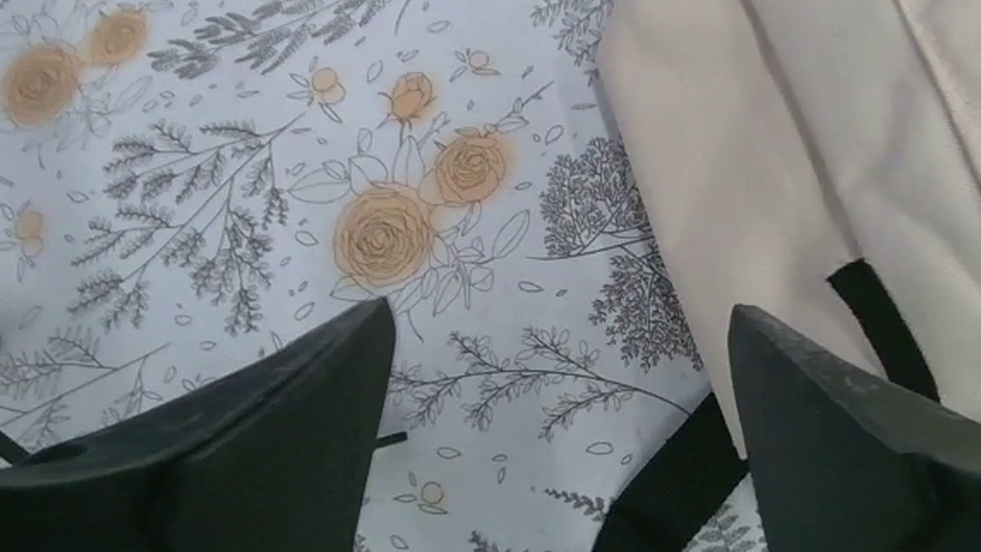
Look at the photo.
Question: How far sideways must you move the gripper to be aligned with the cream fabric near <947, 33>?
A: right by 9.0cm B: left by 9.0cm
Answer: A

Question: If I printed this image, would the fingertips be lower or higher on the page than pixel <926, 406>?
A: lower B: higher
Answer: B

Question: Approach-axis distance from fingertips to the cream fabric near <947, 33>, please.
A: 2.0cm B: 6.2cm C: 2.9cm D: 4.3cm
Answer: B

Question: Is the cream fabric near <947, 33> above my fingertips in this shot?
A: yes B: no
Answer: A

